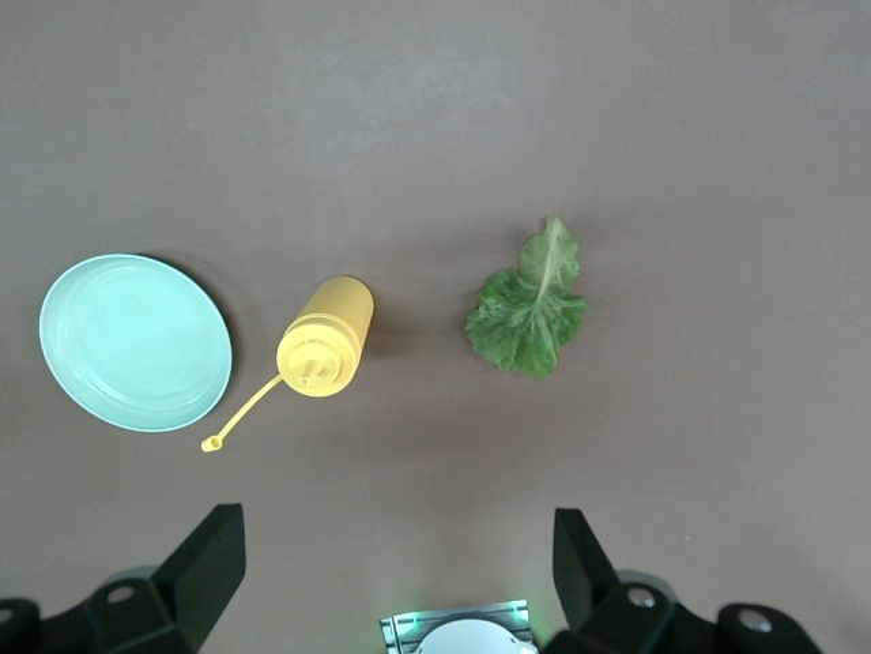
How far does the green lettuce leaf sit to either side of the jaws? Right: 10 centimetres.
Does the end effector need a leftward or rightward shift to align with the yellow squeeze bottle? Left.
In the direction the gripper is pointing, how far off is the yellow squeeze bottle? 24 centimetres.
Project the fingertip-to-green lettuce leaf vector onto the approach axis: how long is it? 39 centimetres.
